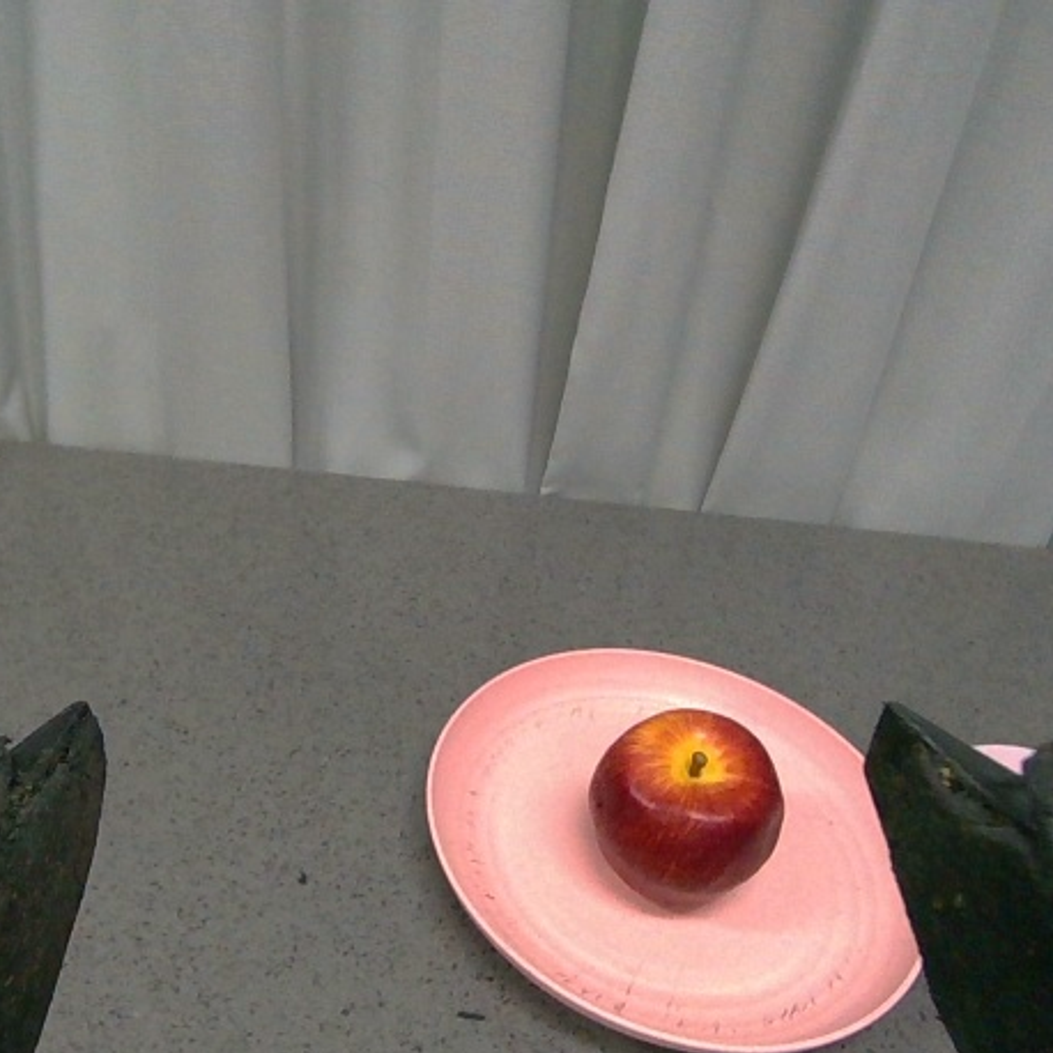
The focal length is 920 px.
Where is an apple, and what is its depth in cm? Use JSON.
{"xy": [686, 805], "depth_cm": 37.5}
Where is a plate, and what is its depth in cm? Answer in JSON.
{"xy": [789, 964], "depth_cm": 39.0}
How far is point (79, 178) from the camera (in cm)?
63.8
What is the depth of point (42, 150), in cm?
63.1
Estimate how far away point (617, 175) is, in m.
0.590
